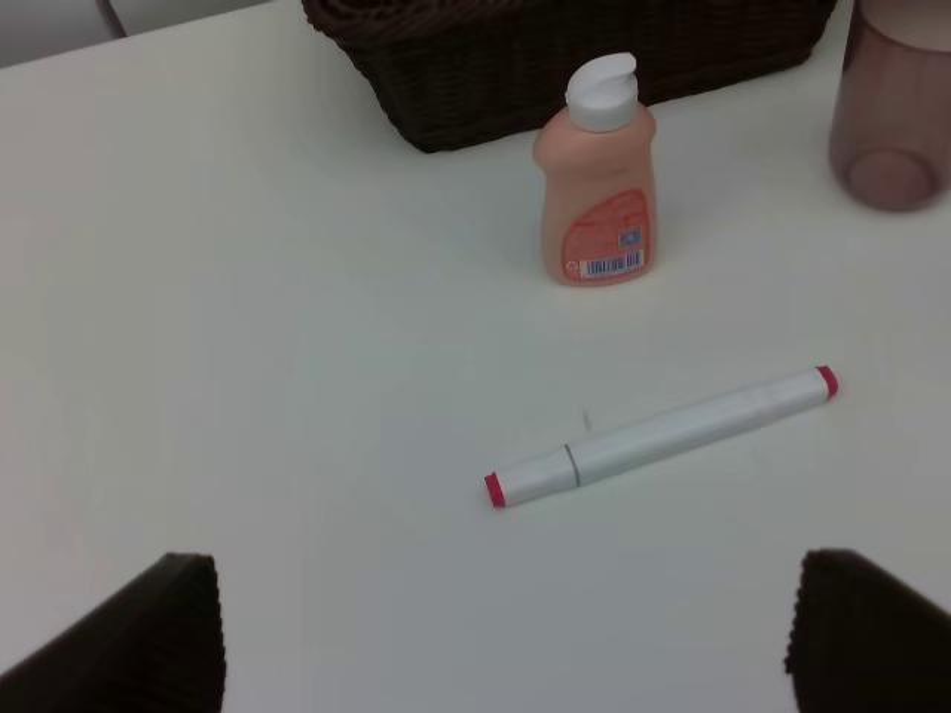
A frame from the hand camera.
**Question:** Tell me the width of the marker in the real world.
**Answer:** The span of the marker from edge to edge is 17 millimetres.

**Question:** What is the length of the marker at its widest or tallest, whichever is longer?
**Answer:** At its longest, the marker measures roughly 156 millimetres.

